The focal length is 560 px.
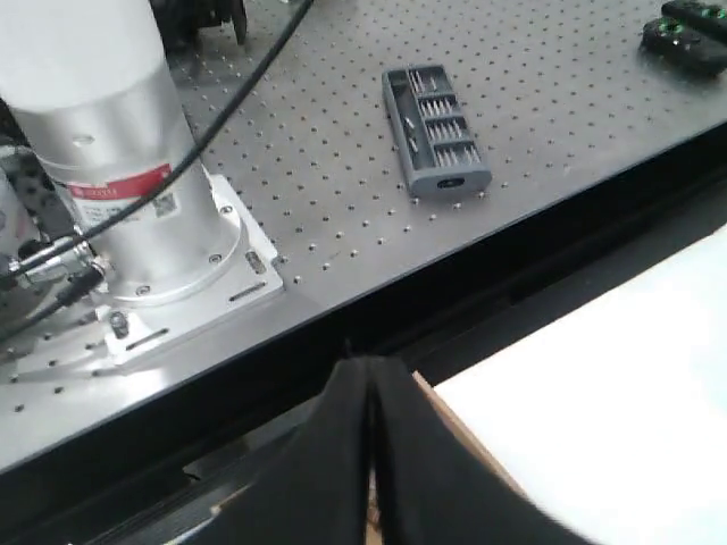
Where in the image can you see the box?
(444,413)

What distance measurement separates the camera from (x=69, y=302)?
39.4cm

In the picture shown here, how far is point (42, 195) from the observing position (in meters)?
0.48

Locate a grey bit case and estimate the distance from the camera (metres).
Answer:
[439,131], 0.519 metres

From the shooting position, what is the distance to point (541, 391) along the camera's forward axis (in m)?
0.41

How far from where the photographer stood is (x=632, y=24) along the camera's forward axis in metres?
0.67

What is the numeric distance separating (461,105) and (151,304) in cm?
35.9

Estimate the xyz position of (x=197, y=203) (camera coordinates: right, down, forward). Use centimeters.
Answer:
(-11.8, -3.2, 39.8)

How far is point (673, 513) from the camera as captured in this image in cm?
34.8

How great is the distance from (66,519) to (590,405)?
0.36 m

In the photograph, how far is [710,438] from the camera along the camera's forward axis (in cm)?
37.8

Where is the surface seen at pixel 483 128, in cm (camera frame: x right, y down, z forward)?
(11.5, -11.6, 54.4)

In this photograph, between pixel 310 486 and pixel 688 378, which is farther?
pixel 688 378

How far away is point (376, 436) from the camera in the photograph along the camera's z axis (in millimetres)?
104

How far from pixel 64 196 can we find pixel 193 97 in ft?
0.95

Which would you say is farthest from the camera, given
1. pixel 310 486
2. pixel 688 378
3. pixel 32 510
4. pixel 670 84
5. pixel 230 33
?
pixel 230 33

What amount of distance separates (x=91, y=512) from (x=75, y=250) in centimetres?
17.5

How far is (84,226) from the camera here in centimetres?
37.9
